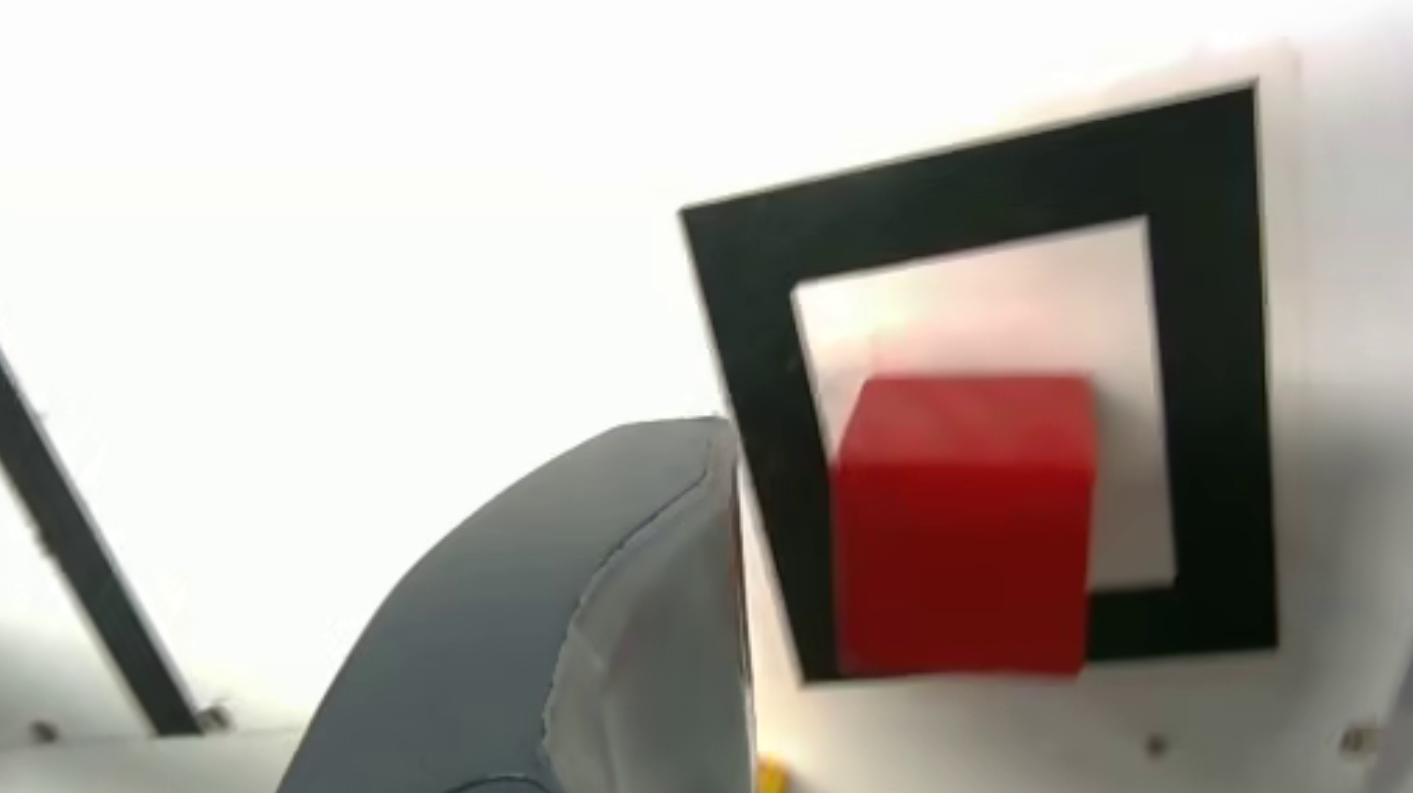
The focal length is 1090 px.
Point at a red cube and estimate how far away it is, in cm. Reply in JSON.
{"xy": [962, 473], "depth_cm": 16.8}
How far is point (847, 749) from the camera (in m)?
0.248
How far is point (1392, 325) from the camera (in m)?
0.180
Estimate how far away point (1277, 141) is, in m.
0.172
